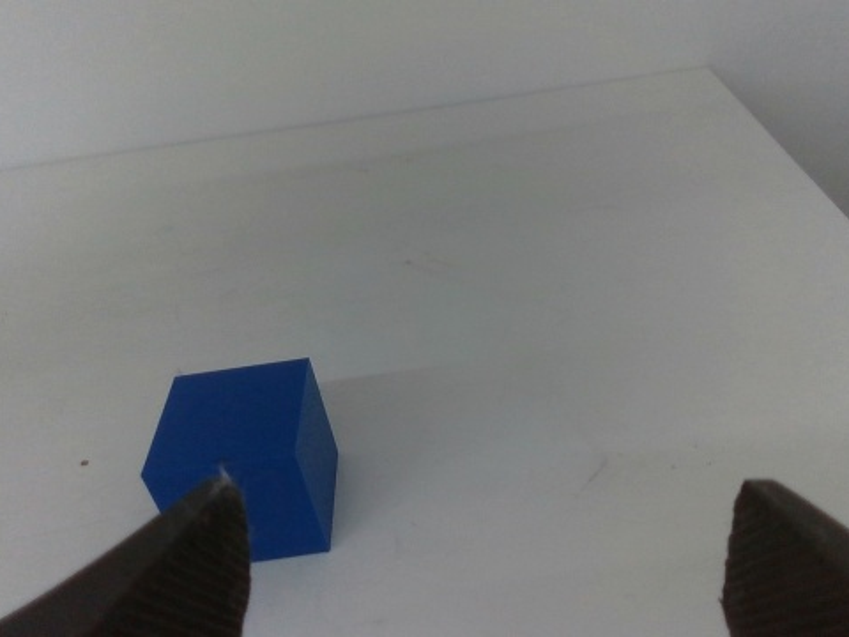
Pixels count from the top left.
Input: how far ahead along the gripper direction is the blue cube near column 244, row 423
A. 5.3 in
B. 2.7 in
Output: A
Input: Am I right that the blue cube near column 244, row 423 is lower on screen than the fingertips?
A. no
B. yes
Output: A
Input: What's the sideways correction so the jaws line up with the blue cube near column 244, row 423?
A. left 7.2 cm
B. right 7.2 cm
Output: A
